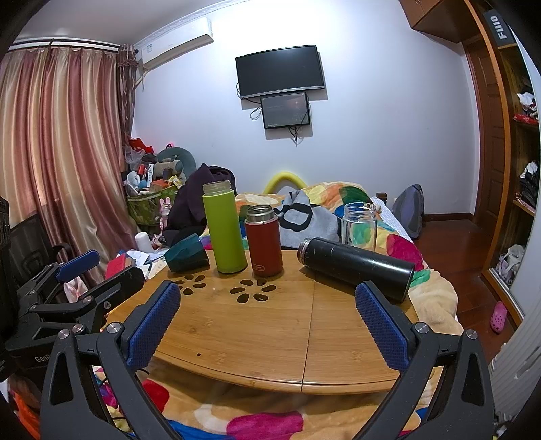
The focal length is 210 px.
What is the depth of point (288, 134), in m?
1.74
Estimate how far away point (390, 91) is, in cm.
134.7
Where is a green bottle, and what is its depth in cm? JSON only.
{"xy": [218, 197], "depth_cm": 37.1}
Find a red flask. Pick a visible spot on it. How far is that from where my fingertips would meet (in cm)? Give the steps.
Where the fingertips would meet: at (267, 282), depth ≈ 12.9 cm
Red flask: at (262, 220), depth ≈ 36.1 cm
Forward = object depth - fingertip depth = 36.1 - 12.9 = 23.2 cm
Right of the fingertips ≈ -0.8 cm
Down from the fingertips ≈ -4.3 cm
Straight-line distance = sqrt(forward^2 + right^2 + down^2) = sqrt(23.2^2 + (-0.8)^2 + (-4.3)^2) = 23.6 cm
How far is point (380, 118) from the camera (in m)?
1.48
